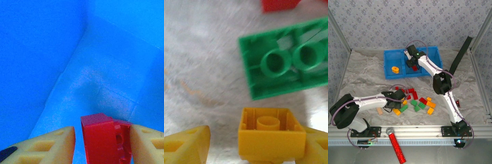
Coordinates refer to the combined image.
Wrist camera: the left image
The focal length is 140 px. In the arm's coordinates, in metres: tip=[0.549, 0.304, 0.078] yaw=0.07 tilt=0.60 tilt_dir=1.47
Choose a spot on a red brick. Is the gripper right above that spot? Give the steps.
Red brick: pixel (100, 146)
Going straight down, the gripper lands at: (102, 131)
Offset right in the image ≈ -0.001 m
Offset up in the image ≈ -0.007 m
Image right, in the arm's axes = (cos(yaw), sin(yaw)) = (cos(0.07), sin(0.07)) = (0.998, 0.070)
Image up, in the arm's axes = (-sin(yaw), cos(yaw)) = (-0.070, 0.998)
Move = offset right * image right + offset up * image up = -0.001 * (0.998, 0.070) + (-0.007) * (-0.070, 0.998) = (-0.001, -0.007) m
New position = tip + move = (0.549, 0.304) + (-0.001, -0.007) = (0.548, 0.297) m
Length of the move = sqrt((-0.001)^2 + (-0.007)^2) = 0.007 m
Lined up (within 0.02 m)? 0.007 < 0.02, so yes
